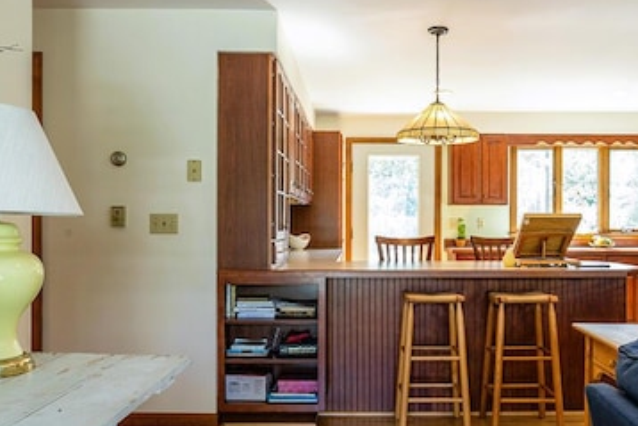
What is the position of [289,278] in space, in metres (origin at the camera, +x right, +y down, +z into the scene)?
(-0.16, 0.36, 3.34)

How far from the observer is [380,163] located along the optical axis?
6563 millimetres

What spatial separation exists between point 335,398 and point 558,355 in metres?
1.28

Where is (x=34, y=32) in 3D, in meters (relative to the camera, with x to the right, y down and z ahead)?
(-1.53, -0.97, 3.41)

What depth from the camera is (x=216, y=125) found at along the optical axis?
336 centimetres

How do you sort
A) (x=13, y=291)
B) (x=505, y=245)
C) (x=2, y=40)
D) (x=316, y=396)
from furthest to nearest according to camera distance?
(x=505, y=245), (x=316, y=396), (x=2, y=40), (x=13, y=291)

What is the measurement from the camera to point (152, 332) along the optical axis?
3.36m

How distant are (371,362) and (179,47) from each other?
2064 millimetres

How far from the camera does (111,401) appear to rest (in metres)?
1.21

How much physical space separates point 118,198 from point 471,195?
395cm

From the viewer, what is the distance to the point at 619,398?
131cm

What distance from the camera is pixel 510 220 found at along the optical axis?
6.34 m

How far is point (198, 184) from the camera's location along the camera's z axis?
3.35m

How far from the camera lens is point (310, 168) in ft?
18.2

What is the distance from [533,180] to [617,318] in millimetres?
3175

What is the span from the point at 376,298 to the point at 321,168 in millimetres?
2446

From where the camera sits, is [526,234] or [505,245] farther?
[505,245]

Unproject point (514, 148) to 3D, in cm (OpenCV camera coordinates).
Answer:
(209, -68, 636)

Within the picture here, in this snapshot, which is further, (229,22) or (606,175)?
(606,175)

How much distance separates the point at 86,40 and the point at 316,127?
3290mm

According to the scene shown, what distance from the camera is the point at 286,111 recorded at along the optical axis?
12.5 ft

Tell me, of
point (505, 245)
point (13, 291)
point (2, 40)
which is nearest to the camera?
point (13, 291)
